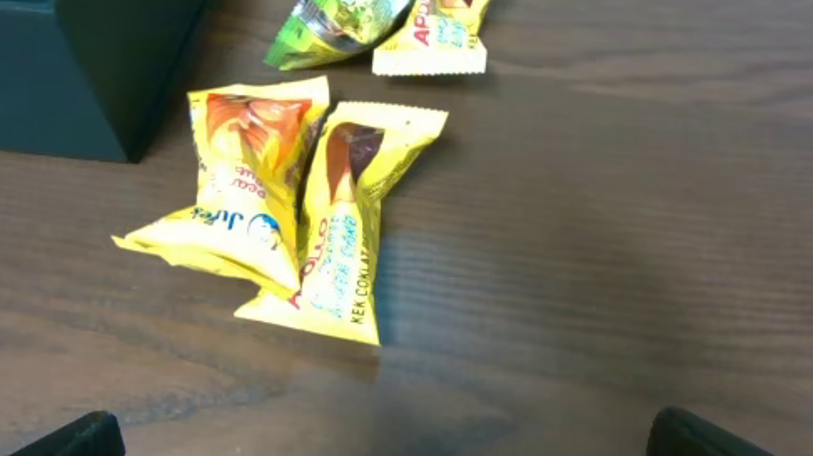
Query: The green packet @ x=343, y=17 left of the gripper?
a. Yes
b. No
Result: a
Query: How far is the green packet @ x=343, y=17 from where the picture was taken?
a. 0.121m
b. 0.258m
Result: b
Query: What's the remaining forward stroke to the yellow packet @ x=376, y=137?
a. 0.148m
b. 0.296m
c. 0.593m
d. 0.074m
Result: a
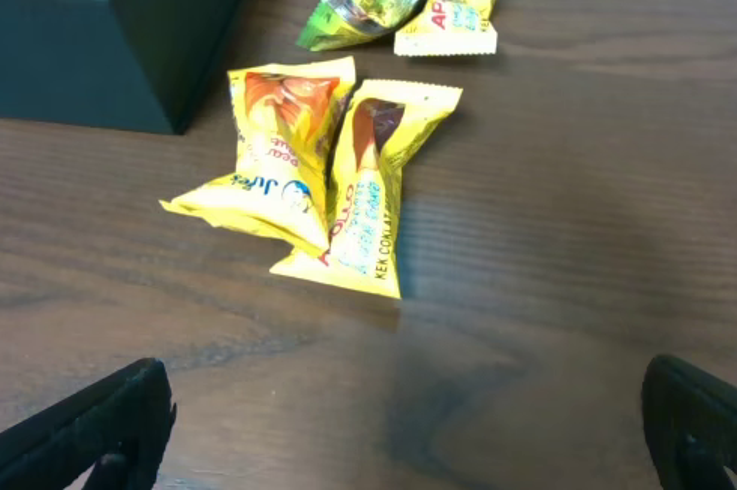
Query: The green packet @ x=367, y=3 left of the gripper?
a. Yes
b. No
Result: a
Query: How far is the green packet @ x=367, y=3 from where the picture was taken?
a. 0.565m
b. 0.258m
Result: b
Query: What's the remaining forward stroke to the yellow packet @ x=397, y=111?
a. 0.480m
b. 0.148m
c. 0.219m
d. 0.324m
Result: b
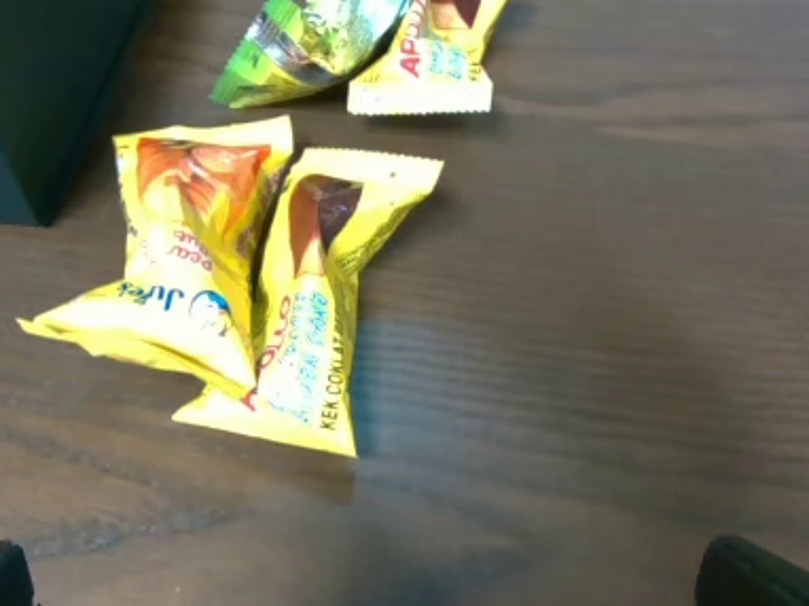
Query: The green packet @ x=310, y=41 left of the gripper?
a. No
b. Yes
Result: b
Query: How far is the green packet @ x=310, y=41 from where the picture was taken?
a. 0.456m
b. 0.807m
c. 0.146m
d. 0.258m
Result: d
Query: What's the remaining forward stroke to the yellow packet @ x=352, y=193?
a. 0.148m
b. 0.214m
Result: a
